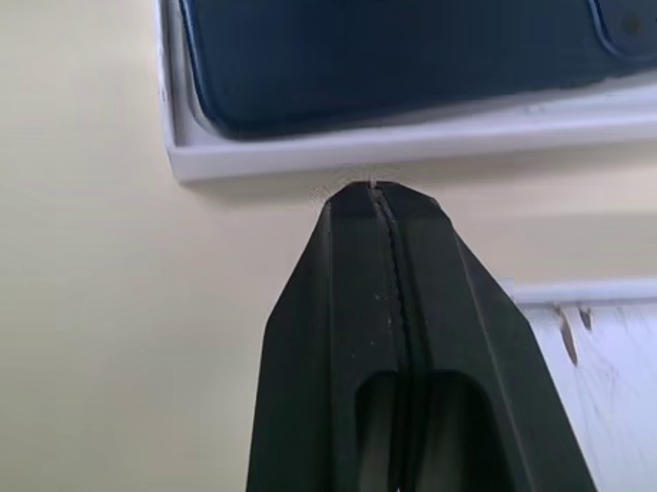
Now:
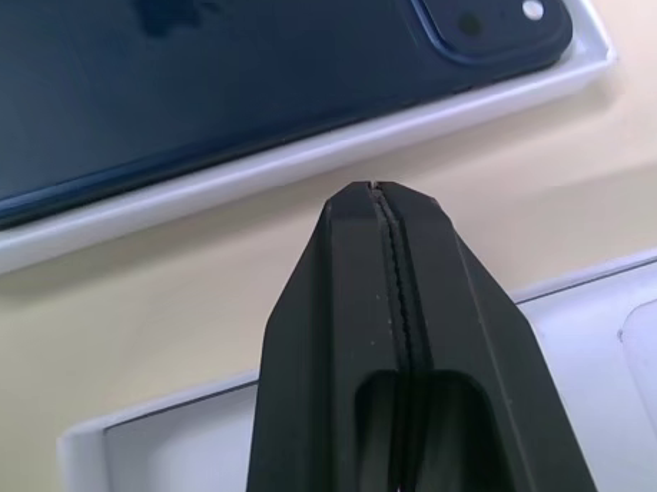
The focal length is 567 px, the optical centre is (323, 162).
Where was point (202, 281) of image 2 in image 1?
hidden
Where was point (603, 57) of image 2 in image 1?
out of view
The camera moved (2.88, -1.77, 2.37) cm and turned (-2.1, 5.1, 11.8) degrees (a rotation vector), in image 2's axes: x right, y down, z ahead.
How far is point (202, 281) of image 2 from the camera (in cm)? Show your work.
Same point in image 1: hidden, so can't triangulate
Depth by eye: about 12.9 cm
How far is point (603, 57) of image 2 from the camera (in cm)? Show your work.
Same point in image 1: out of view, so can't triangulate
Depth by eye: about 15.8 cm
